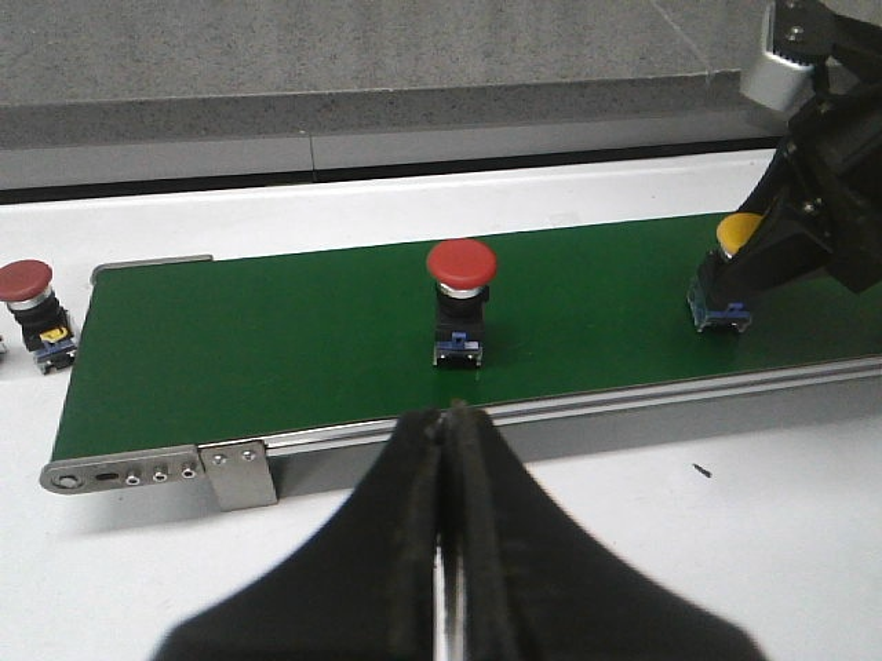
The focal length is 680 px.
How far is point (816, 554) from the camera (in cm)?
41.6
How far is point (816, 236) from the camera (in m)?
0.341
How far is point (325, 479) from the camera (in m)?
0.438
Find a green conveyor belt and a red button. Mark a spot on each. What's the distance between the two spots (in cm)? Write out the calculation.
Green conveyor belt: at (203, 351), depth ≈ 41.5 cm
Red button: at (460, 262), depth ≈ 37.4 cm
Offset across the image ≈ 16.4 cm
Depth offset = 41.5 - 37.4 = 4.1 cm
Total distance = √(offset across the image² + depth offset²) = √(16.4² + 4.1²) = 16.9 cm
